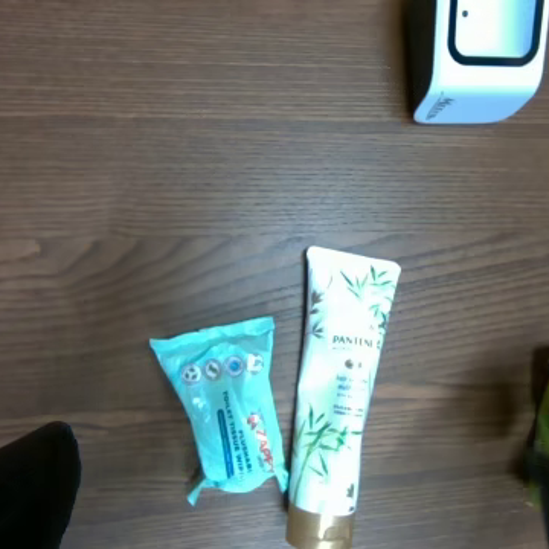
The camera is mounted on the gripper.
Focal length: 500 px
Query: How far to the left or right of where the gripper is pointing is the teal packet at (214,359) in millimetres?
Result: 80 to the left
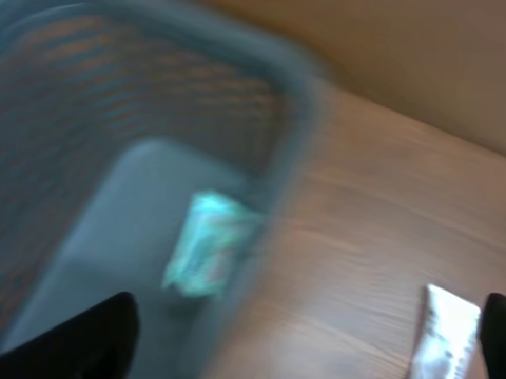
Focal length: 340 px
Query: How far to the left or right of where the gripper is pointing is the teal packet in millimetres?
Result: 115 to the left
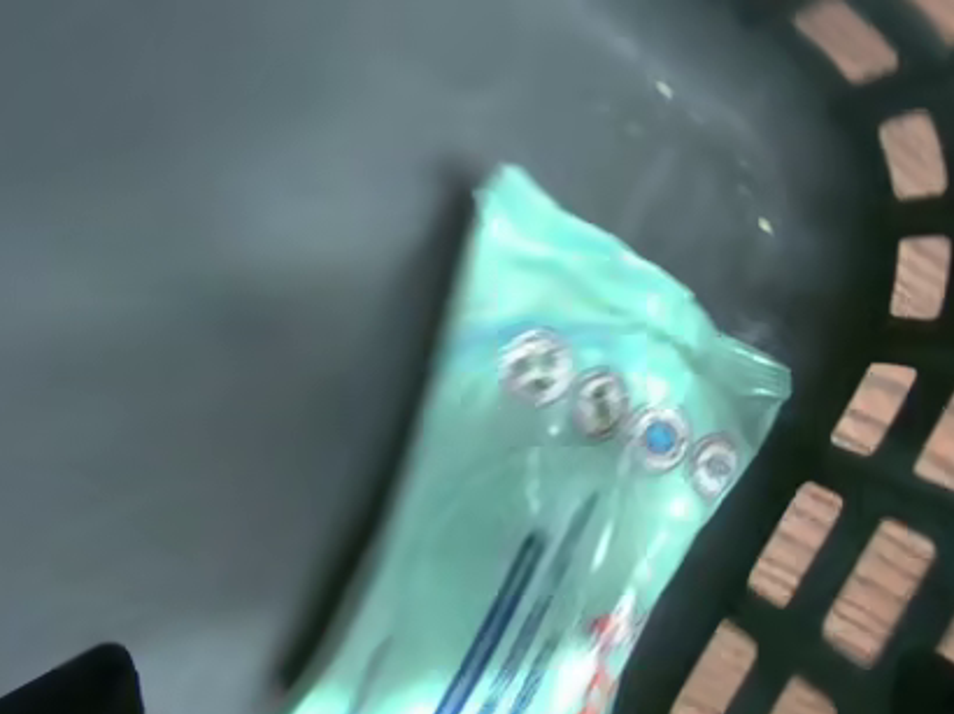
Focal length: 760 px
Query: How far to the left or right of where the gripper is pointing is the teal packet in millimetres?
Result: 20 to the right
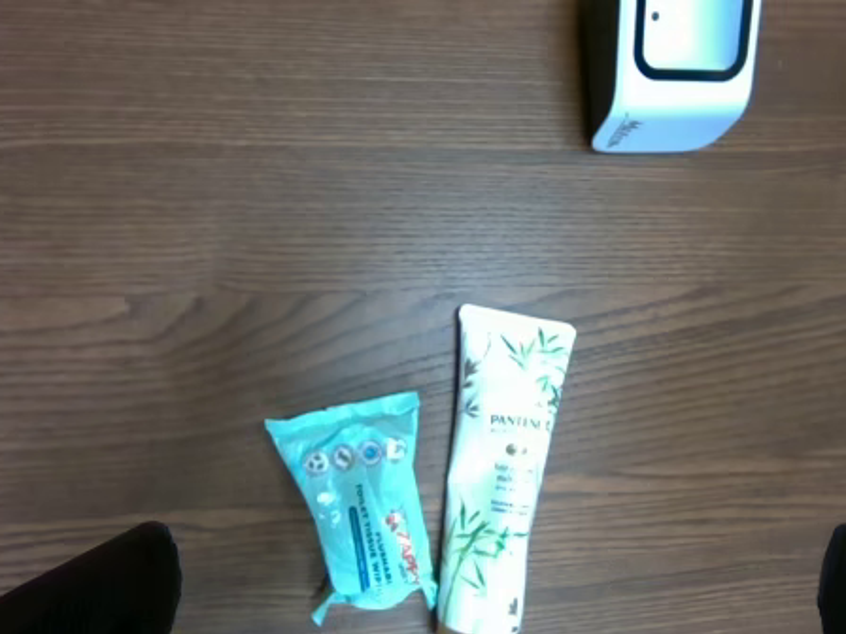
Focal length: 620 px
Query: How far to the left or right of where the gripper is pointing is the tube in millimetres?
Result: 14 to the right
